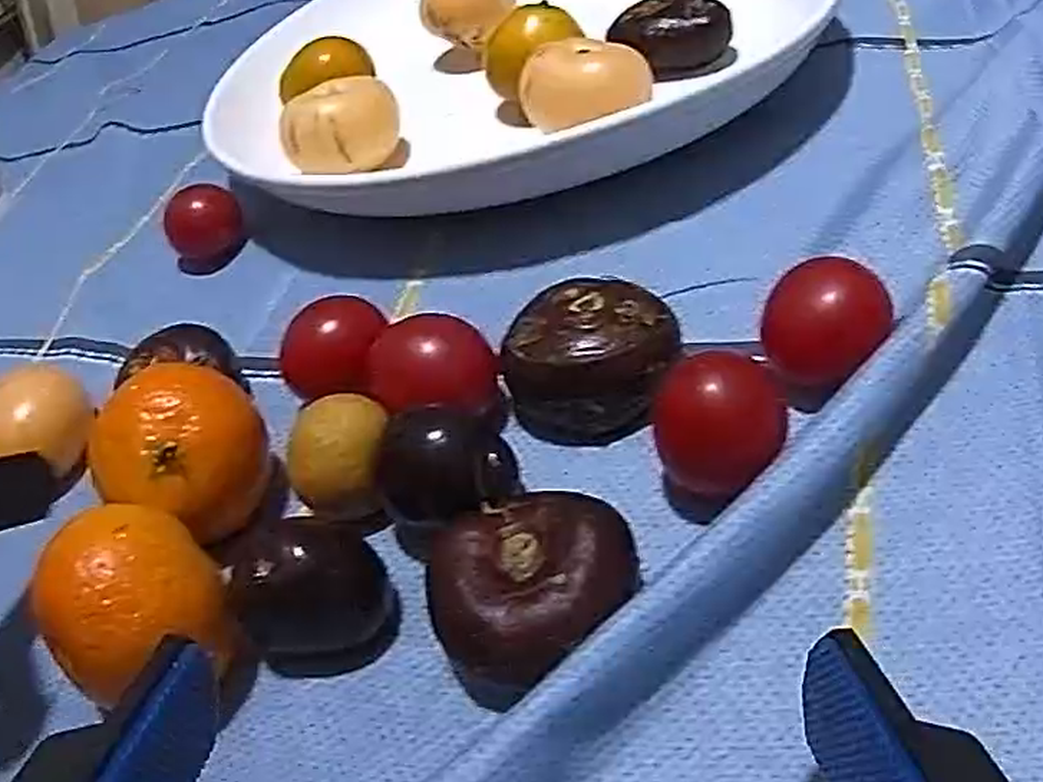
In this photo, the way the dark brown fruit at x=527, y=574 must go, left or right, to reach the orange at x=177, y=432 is left.
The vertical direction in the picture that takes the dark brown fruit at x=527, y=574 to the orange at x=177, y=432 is up.
